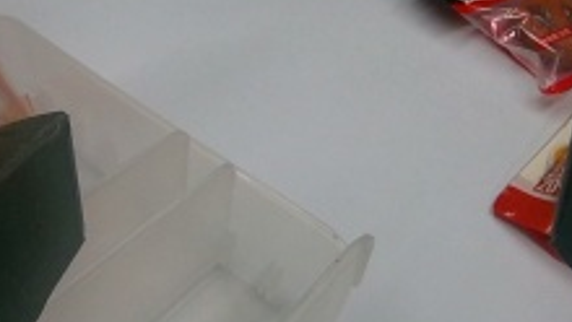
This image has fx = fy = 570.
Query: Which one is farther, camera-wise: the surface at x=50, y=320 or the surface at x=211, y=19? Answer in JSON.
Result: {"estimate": "surface at x=211, y=19"}
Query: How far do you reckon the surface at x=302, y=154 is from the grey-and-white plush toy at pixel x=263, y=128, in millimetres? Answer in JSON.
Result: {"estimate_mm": null}
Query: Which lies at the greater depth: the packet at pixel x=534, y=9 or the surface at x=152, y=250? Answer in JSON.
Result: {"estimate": "packet at pixel x=534, y=9"}
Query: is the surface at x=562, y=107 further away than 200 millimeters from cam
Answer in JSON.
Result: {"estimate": true}
